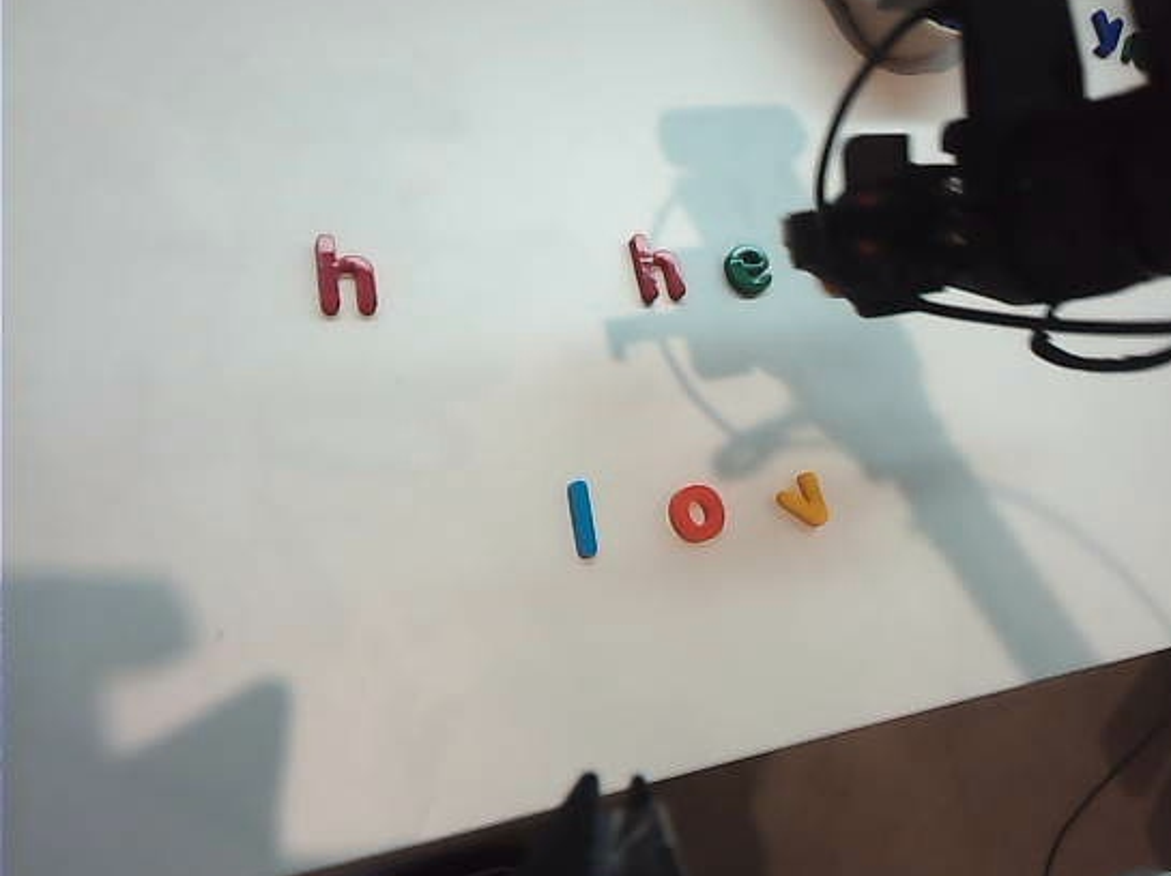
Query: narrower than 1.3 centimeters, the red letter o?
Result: No
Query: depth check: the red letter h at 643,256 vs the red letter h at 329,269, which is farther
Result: The red letter h at 643,256
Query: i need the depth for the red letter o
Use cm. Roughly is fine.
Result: Approx. 42 centimeters
